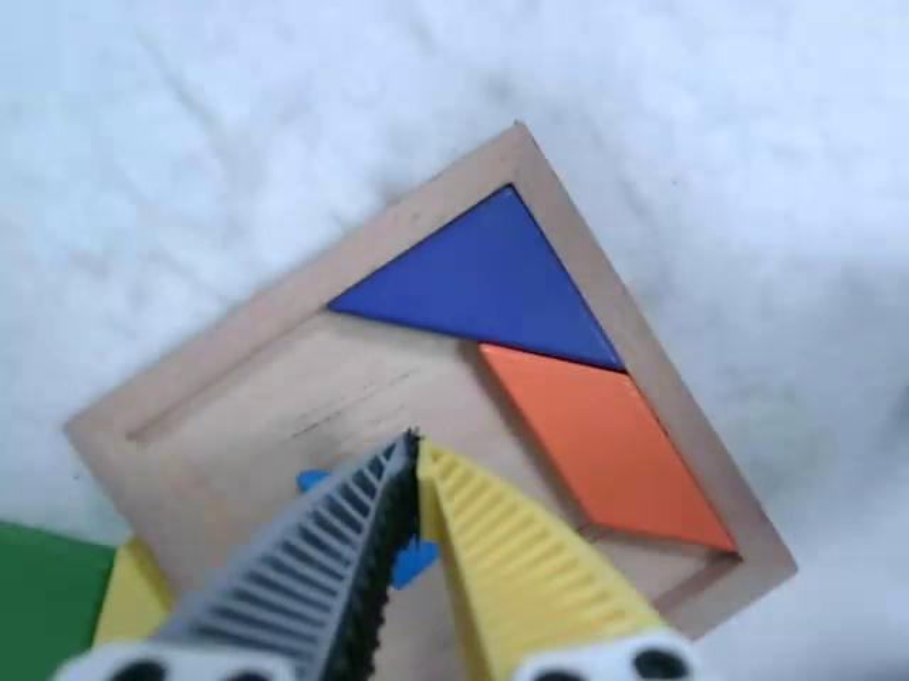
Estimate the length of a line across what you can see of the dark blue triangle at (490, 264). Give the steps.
Real span ≈ 3.4 cm
Edge pixels: (475, 340), (507, 186)
Apparent span = √((507 − 475)² + (340 − 186)²) = 157 px
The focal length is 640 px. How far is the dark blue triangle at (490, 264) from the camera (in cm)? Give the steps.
Distance = focal length × real span ÷ apparent span = 640 × 3.4 ÷ 157 = 13.9 cm
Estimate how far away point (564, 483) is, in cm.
15.0
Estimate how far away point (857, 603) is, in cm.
15.8
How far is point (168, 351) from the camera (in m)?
0.146
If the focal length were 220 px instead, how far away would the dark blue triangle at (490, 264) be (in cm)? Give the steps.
Distance = focal length × real span ÷ apparent span = 220 × 3.4 ÷ 157 = 4.8 cm
